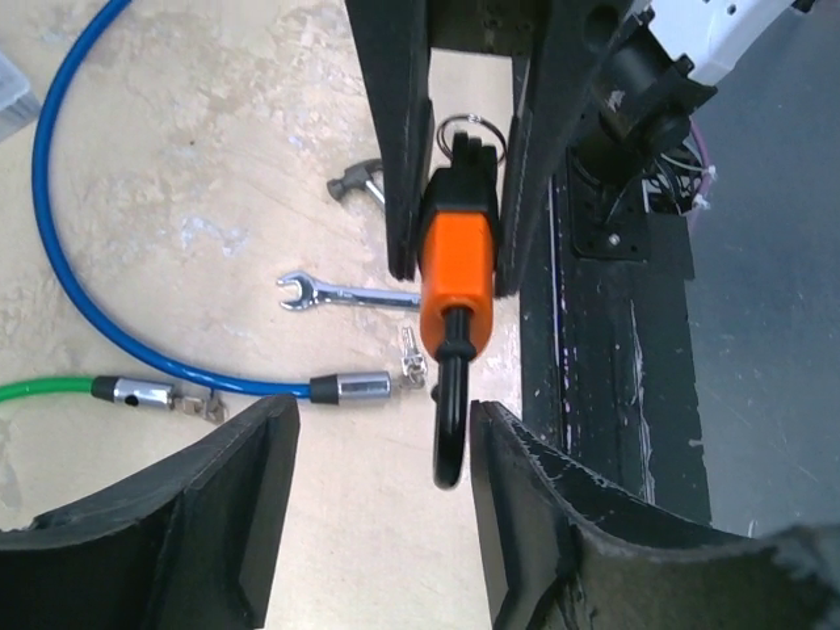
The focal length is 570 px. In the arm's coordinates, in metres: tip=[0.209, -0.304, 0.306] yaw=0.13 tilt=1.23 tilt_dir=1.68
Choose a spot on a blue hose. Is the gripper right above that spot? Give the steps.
Blue hose: at (91, 311)
Spot straight below the gripper: (376, 501)
Offset right in the image: about -0.223 m
Offset up in the image: about 0.135 m
Image right, in the arm's axes = (cos(yaw), sin(yaw)) = (cos(0.13), sin(0.13)) = (0.992, 0.130)
Image up, in the arm's axes = (-sin(yaw), cos(yaw)) = (-0.130, 0.992)
Move = offset right * image right + offset up * image up = -0.223 * (0.992, 0.130) + 0.135 * (-0.130, 0.992) = (-0.239, 0.105) m
Target = tip + move = (0.209, -0.304) + (-0.239, 0.105) = (-0.030, -0.199) m
Distance to move = sqrt((-0.239)^2 + 0.105^2) = 0.261 m
Lined up (within 0.02 m)? 0.261 >= 0.02, so no
